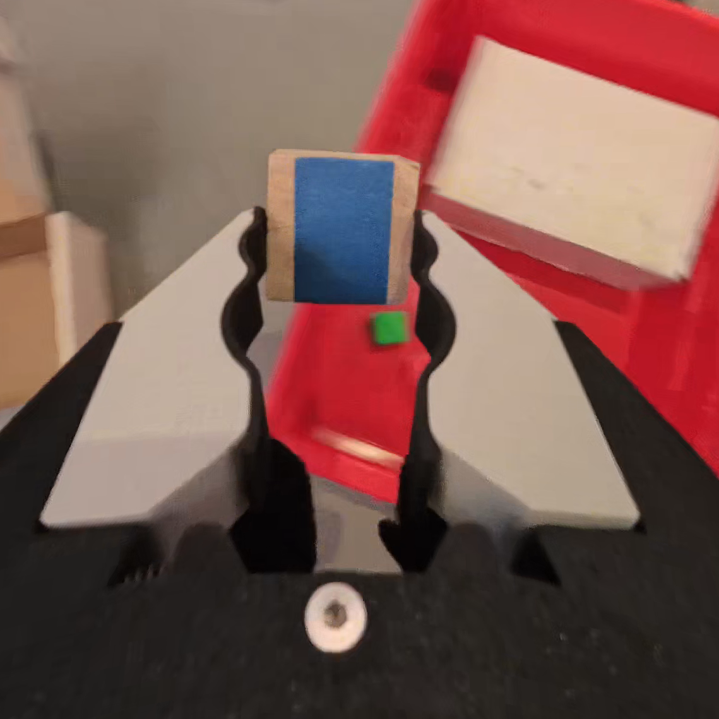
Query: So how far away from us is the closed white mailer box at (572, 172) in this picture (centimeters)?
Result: Roughly 28.7 cm.
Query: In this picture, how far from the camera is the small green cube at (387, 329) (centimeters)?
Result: 31.9 cm from the camera.
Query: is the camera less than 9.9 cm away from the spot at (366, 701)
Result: Yes
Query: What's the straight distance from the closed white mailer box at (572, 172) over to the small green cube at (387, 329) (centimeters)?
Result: That's roughly 14.4 cm.
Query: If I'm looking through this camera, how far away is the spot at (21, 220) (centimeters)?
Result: Looks like 27.9 cm.
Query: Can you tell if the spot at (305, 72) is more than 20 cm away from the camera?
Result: Yes
